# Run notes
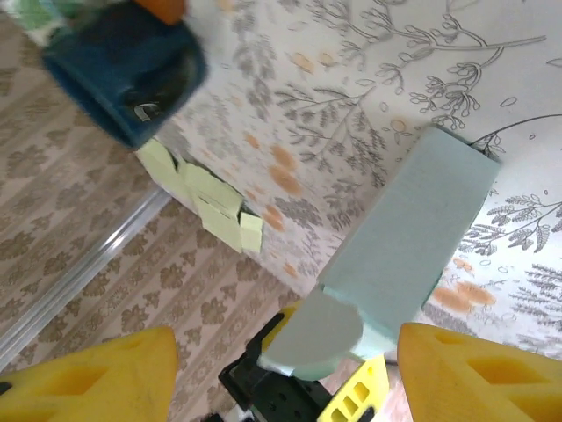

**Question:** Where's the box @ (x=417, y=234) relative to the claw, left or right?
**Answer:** Right

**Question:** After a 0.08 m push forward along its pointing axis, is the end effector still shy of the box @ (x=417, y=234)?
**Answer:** No

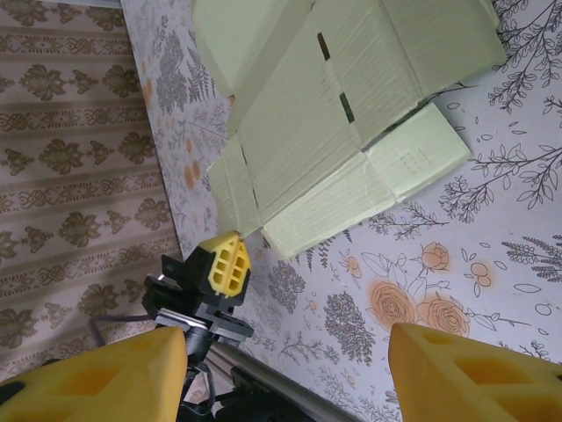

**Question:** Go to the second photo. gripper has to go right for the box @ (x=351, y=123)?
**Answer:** Yes

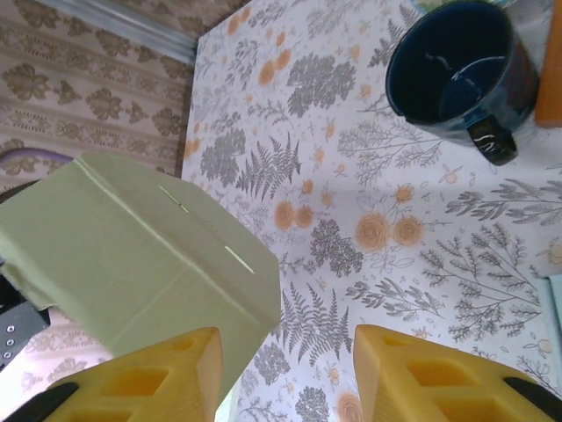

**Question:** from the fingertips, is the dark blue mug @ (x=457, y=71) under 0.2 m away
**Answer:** No

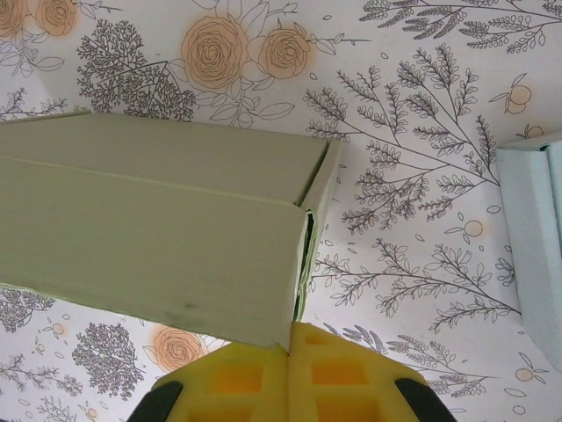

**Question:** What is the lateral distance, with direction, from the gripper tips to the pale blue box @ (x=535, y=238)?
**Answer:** Right by 0.107 m

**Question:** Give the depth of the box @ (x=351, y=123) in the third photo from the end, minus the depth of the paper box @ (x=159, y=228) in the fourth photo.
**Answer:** 0.109 m

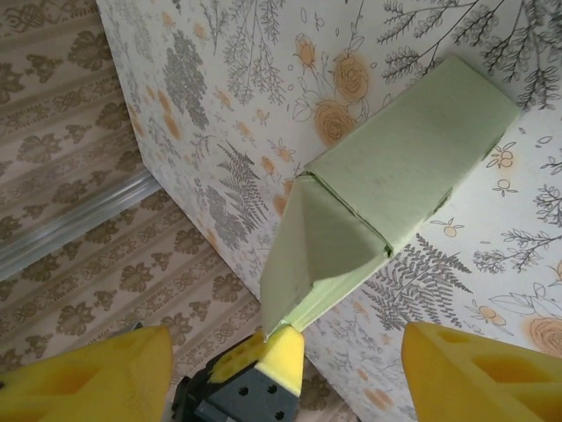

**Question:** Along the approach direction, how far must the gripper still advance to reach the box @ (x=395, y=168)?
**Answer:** ~0.046 m

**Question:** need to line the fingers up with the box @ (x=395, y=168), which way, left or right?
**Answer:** Right

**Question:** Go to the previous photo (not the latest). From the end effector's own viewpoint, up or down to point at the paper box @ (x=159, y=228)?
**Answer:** Up

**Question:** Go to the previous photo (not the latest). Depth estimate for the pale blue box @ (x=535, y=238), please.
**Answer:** ~0.145 m

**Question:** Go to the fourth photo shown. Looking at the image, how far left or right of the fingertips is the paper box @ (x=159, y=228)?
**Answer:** Left by 0.034 m

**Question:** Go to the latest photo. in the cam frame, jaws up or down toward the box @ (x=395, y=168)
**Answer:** Up

